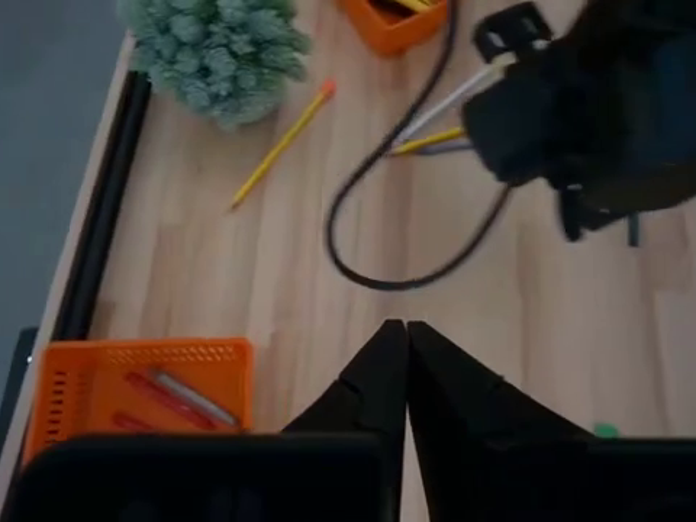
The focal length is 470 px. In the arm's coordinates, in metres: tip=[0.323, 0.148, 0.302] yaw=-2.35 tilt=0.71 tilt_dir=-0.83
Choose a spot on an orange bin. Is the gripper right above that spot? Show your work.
Orange bin: at (89, 396)
Going straight down, the gripper lands at: (368, 417)
Error right in the picture ≈ -0.229 m
Error up in the picture ≈ 0.013 m
Picture right, in the arm's axes = (cos(yaw), sin(yaw)) = (cos(-2.35), sin(-2.35)) = (-0.703, -0.711)
Picture up, in the arm's axes = (-sin(yaw), cos(yaw)) = (0.711, -0.703)
Move = error right × picture right + error up × picture up = -0.229 × (-0.703, -0.711) + 0.013 × (0.711, -0.703) = (0.170, 0.154) m
Target = tip + move = (0.323, 0.148) + (0.170, 0.154) = (0.493, 0.302) m
Distance to move = √(0.170² + 0.154²) = 0.229 m
Lined up (within 0.02 m)? 0.229 ≥ 0.02, so no
